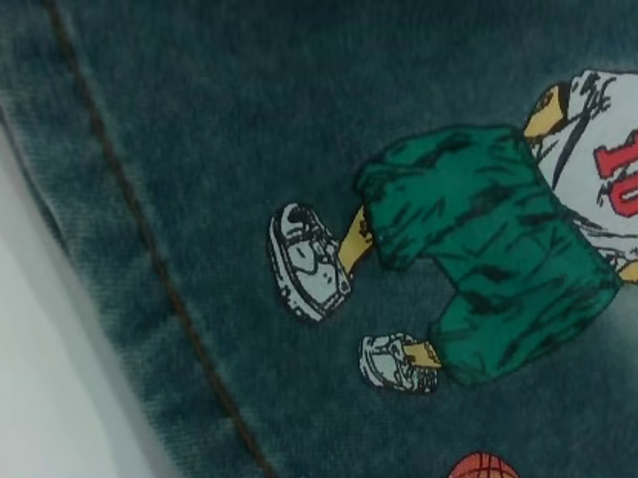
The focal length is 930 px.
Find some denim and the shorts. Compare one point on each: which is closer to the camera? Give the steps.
Denim: pixel (169, 108), depth: about 18.8 cm
Shorts: pixel (460, 197), depth: about 21.7 cm
Comparison: 18.8 < 21.7
Answer: denim
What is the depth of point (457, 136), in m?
0.220
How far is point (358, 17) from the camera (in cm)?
20.9
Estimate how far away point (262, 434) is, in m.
0.186
